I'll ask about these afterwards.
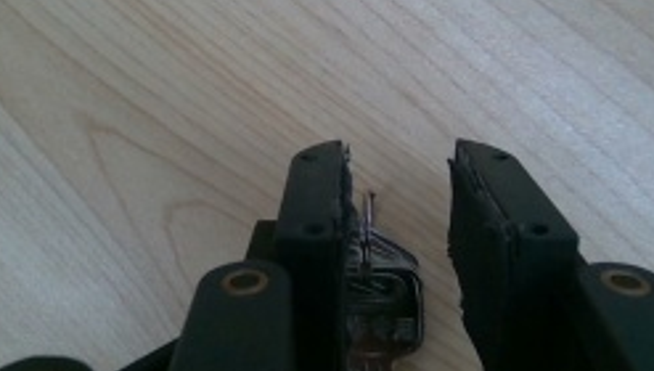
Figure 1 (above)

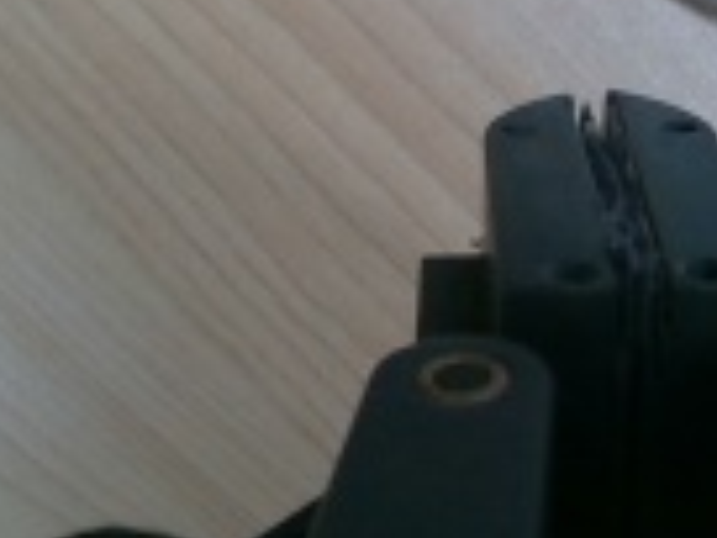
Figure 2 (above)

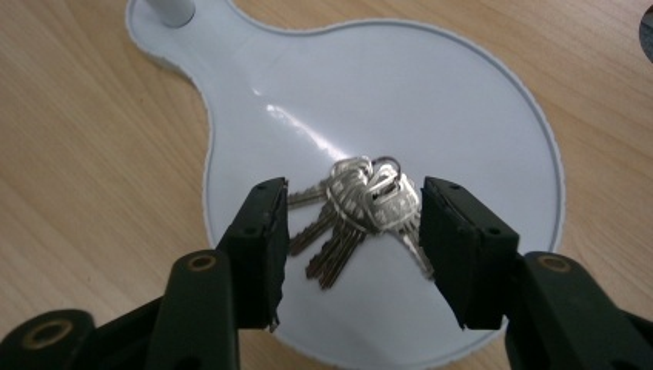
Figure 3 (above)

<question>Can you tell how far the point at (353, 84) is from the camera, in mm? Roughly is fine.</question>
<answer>It's roughly 170 millimetres from the lens.</answer>
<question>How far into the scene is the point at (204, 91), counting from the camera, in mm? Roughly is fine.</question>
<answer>That's 174 millimetres.</answer>
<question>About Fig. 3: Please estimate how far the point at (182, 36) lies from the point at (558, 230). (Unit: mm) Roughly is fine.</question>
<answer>I'd say 211 millimetres.</answer>
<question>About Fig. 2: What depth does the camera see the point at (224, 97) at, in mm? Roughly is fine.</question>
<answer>Approximately 238 millimetres.</answer>
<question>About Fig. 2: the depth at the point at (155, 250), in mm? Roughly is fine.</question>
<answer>Roughly 241 millimetres.</answer>
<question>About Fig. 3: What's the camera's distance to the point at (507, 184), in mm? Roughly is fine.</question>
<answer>It's roughly 155 millimetres from the lens.</answer>
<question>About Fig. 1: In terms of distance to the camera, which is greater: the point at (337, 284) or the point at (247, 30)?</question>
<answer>The point at (247, 30) is more distant.</answer>
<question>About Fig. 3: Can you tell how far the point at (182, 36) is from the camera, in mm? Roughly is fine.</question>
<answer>The camera is 182 millimetres from the point at (182, 36).</answer>
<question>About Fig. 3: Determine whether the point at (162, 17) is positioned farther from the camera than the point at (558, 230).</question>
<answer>yes</answer>
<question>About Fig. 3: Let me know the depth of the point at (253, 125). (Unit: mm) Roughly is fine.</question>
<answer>The point at (253, 125) sits about 170 millimetres away.</answer>
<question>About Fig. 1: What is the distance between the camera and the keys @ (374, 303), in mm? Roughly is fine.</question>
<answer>Its depth is about 108 millimetres.</answer>
